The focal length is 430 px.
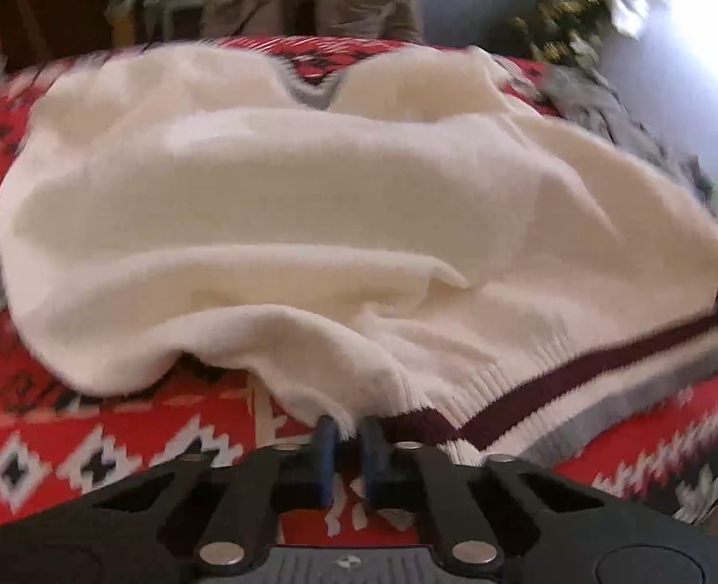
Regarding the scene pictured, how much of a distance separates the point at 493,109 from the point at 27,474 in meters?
0.32

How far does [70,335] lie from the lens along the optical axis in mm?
153

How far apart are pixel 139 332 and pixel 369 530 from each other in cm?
12.1

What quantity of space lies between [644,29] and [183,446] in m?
1.57

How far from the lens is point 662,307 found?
0.19 meters

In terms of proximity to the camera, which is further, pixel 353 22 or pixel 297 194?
pixel 353 22

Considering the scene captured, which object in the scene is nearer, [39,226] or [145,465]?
[145,465]

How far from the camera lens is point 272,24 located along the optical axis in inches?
36.24

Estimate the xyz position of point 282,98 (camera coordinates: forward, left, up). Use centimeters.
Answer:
(26.8, 5.1, 13.3)

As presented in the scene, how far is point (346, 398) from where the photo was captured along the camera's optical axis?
150 millimetres

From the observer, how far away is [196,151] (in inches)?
6.99

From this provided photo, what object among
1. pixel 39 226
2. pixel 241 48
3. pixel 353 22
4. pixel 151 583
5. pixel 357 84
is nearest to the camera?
pixel 151 583

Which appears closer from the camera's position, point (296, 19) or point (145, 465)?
point (145, 465)

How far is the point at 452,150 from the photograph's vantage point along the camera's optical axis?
192 mm

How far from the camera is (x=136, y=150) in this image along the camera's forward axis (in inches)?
6.91

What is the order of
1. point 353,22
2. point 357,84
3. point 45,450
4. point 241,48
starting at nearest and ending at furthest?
point 45,450, point 357,84, point 241,48, point 353,22

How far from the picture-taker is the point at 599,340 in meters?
0.18

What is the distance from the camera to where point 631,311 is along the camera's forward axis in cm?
19.1

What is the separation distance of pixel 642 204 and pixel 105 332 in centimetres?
28.6

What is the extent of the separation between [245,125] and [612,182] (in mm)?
203

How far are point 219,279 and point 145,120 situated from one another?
0.437 ft

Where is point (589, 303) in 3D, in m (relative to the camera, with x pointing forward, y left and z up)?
(0.197, -0.119, -0.004)

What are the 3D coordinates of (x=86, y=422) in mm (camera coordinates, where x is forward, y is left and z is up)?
(150, 117, -54)
